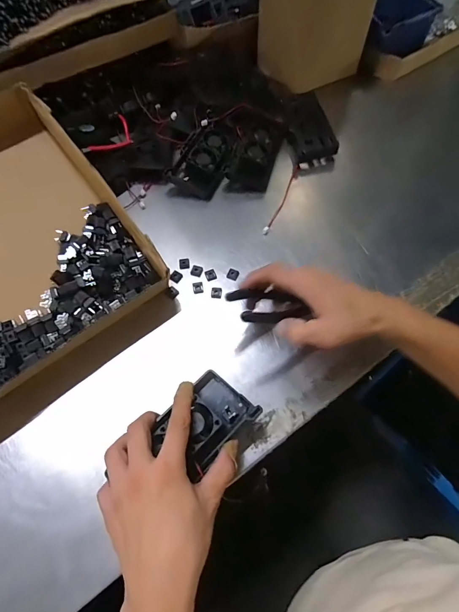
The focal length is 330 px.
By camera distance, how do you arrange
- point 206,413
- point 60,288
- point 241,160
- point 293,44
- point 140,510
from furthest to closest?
1. point 293,44
2. point 241,160
3. point 60,288
4. point 206,413
5. point 140,510

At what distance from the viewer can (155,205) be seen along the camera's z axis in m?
0.49

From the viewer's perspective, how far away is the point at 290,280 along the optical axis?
31.6cm

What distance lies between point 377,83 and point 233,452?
678 millimetres

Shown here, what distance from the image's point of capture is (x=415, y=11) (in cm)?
63.3

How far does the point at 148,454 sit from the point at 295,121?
533 millimetres

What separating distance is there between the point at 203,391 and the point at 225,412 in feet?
0.10

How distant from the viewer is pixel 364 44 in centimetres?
58.2

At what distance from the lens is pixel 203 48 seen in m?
0.55

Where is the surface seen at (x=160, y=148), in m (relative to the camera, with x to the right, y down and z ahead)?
(-0.106, -0.242, 0.514)

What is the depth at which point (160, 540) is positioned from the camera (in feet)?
0.81

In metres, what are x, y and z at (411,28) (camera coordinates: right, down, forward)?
(0.316, -0.483, 0.580)

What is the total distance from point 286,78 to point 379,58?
0.16m

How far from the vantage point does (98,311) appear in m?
0.38

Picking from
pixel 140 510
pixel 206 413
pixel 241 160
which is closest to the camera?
pixel 140 510

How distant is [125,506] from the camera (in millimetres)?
270

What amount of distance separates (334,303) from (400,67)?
21.88 inches

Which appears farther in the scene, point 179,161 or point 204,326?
point 179,161

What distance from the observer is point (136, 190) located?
0.50m

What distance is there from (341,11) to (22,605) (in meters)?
0.85

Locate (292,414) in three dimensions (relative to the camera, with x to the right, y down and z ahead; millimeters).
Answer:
(66, 115, 354)

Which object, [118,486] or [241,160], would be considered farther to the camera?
[241,160]

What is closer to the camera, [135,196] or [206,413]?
[206,413]
